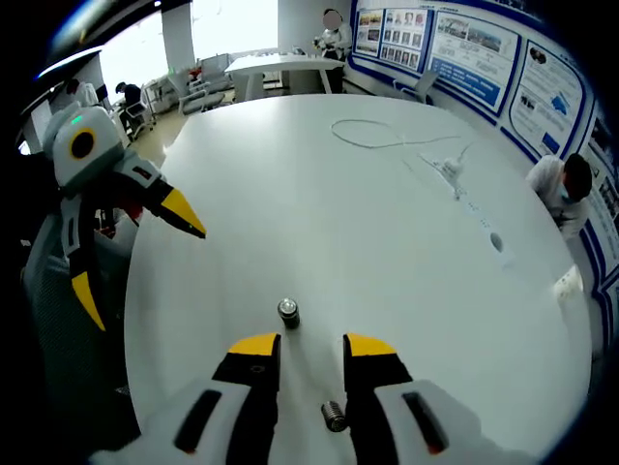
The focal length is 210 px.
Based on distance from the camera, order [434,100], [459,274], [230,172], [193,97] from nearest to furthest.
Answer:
[459,274], [230,172], [193,97], [434,100]

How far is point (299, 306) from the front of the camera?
201 millimetres

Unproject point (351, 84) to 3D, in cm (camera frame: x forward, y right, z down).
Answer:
(333.1, 80.7, -322.3)

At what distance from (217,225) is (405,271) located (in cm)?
25.2

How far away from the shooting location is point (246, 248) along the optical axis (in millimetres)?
238

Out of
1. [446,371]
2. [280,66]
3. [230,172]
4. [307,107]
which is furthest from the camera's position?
[280,66]

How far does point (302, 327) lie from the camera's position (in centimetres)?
18.9

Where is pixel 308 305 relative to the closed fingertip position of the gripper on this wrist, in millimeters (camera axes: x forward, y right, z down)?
(77, -9, 7)

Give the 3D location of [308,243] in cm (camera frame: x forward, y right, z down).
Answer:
(24.5, -0.6, 0.6)

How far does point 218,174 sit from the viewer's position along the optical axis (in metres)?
0.318

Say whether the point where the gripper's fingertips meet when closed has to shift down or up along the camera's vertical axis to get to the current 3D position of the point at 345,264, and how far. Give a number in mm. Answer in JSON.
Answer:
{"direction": "up", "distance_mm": 31}

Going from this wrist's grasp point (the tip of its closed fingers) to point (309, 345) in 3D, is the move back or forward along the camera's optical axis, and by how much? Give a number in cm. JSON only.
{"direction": "forward", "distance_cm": 5.3}

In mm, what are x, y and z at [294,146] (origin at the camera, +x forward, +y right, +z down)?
(370, -36, -180)

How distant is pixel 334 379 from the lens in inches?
6.28

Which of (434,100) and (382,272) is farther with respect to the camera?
(434,100)

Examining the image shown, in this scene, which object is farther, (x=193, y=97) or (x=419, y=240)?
(x=193, y=97)

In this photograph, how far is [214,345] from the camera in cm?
17.1

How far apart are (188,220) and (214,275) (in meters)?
0.093

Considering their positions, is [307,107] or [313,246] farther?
[307,107]

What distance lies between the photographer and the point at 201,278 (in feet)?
0.695

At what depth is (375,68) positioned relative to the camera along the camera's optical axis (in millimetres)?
2469

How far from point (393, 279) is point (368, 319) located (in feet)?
0.188

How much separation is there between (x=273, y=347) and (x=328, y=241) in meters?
0.171

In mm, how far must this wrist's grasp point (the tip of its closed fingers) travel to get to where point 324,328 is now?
70

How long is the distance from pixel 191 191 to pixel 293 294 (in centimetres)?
24.6

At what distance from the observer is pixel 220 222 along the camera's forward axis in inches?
10.22

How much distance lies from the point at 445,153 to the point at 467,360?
0.474 metres
